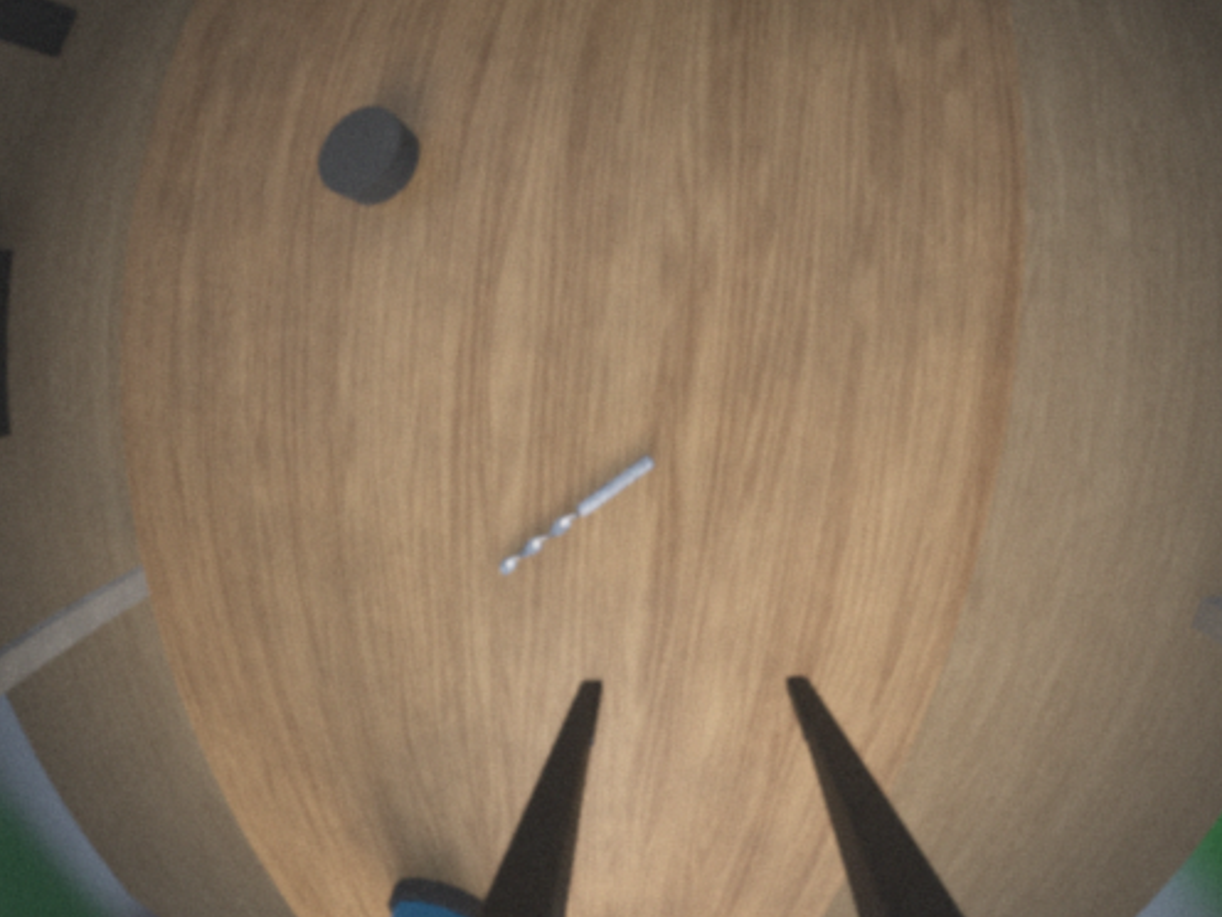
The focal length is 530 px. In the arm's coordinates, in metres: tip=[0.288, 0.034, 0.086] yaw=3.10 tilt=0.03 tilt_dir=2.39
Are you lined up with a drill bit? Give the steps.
Drill bit: pixel (582, 509)
Going straight down, the gripper lands at: (685, 604)
Offset right in the image: about -0.043 m
Offset up in the image: about 0.046 m
Image right, in the arm's axes = (cos(yaw), sin(yaw)) = (cos(3.10), sin(3.10)) = (-0.999, 0.042)
Image up, in the arm's axes = (-sin(yaw), cos(yaw)) = (-0.042, -0.999)
Move = offset right * image right + offset up * image up = -0.043 * (-0.999, 0.042) + 0.046 * (-0.042, -0.999) = (0.041, -0.048) m
New position = tip + move = (0.288, 0.034) + (0.041, -0.048) = (0.329, -0.014) m
Distance to move = sqrt(0.041^2 + (-0.048)^2) = 0.063 m
Lined up (within 0.02 m)? 0.063 >= 0.02, so no
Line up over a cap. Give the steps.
Cap: pixel (368, 156)
Going straight down, the gripper lands at: (685, 604)
Offset right in the image: about -0.128 m
Offset up in the image: about 0.198 m
Image right, in the arm's axes = (cos(yaw), sin(yaw)) = (cos(3.10), sin(3.10)) = (-0.999, 0.042)
Image up, in the arm's axes = (-sin(yaw), cos(yaw)) = (-0.042, -0.999)
Move = offset right * image right + offset up * image up = -0.128 * (-0.999, 0.042) + 0.198 * (-0.042, -0.999) = (0.120, -0.203) m
New position = tip + move = (0.288, 0.034) + (0.120, -0.203) = (0.408, -0.169) m
Distance to move = sqrt(0.120^2 + (-0.203)^2) = 0.236 m
Lined up already (within 0.02 m)? 0.236 >= 0.02, so no
